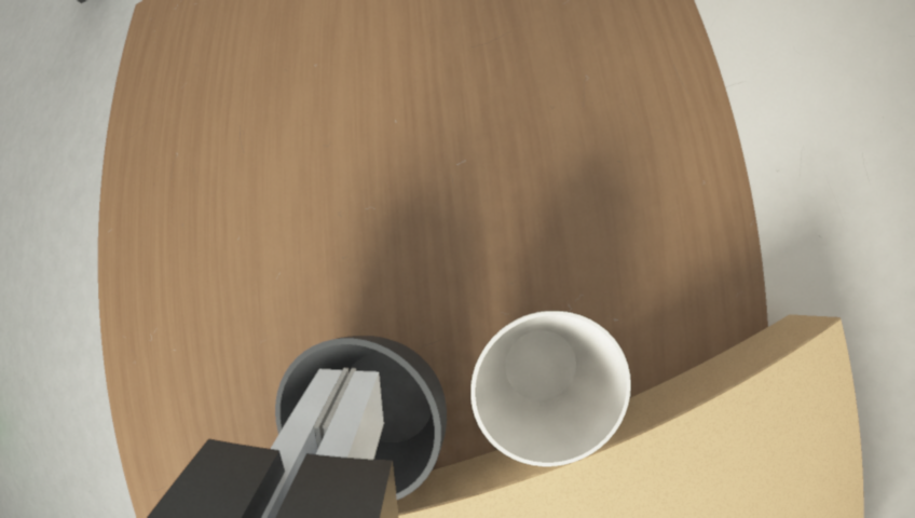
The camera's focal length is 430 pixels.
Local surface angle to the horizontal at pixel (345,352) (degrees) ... 74
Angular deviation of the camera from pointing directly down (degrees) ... 8
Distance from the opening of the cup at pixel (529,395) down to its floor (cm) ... 5.3
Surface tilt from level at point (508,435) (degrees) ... 84
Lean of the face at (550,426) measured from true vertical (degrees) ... 12
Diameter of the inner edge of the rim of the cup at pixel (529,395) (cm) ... 5.2
